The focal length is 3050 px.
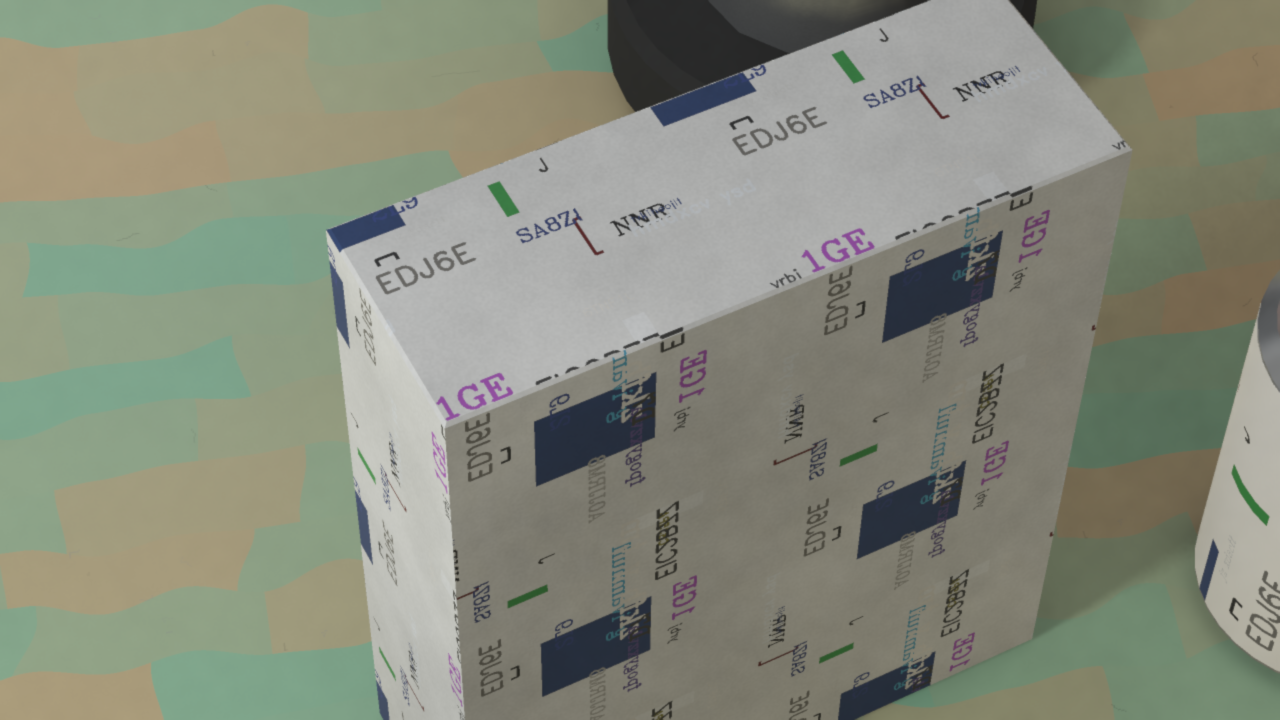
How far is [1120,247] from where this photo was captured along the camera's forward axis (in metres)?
0.906

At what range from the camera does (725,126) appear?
667 mm

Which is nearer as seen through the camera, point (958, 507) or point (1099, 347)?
point (958, 507)

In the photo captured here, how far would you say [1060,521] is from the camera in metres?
0.845

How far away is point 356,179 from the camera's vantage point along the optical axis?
0.920m

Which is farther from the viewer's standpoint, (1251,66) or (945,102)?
(1251,66)

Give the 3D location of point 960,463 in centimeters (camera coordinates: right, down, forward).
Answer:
(7.7, 2.5, 73.0)

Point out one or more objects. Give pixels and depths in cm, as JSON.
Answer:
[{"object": "box", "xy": [733, 386], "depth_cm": 65.7}]

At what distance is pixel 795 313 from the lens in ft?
2.125

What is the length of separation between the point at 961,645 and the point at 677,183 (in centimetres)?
20.0

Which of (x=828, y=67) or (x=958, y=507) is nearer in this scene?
(x=828, y=67)

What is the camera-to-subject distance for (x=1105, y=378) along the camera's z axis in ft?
2.874

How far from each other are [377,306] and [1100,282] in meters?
0.173

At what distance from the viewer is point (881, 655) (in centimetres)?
78.5

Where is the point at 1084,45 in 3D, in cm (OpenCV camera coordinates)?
(14.0, -9.9, 95.7)

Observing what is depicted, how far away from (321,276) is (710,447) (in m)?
0.255

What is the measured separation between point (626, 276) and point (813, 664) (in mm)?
167

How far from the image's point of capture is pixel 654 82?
35.82 inches
